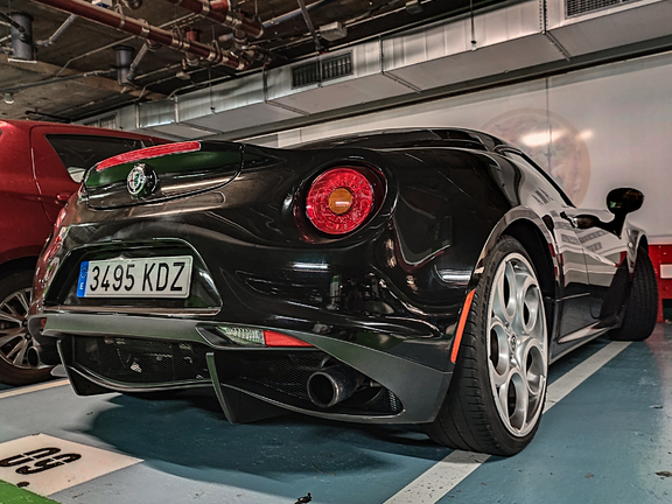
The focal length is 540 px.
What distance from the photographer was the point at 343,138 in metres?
2.31

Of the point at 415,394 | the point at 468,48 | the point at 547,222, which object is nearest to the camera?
the point at 415,394

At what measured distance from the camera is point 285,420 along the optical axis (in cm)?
201

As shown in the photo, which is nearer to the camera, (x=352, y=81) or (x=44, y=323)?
(x=44, y=323)

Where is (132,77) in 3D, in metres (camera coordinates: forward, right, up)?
(7.68, -2.86, 2.45)

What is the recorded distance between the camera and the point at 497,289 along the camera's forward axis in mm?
1574

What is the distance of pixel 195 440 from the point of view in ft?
5.98

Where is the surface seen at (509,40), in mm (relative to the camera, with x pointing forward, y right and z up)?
(5462, 1748, 2135)

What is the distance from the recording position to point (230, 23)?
575 cm

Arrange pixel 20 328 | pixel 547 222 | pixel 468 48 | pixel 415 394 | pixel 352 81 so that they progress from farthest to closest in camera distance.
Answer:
pixel 352 81 → pixel 468 48 → pixel 20 328 → pixel 547 222 → pixel 415 394

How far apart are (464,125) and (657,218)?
254cm

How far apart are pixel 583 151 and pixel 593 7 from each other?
172 cm

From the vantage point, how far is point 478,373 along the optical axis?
144 cm

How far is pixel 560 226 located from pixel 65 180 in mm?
2522

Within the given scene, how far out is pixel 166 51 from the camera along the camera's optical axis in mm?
7806

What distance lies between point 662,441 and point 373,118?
265 inches

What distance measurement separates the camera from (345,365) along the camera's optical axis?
4.37ft

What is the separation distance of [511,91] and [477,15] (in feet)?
4.31

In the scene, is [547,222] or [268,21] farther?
[268,21]

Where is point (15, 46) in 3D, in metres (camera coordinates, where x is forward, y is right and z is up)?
(6.46, -3.77, 2.43)

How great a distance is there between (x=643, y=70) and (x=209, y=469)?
6.09 meters

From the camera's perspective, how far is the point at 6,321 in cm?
283

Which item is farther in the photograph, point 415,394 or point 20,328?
point 20,328
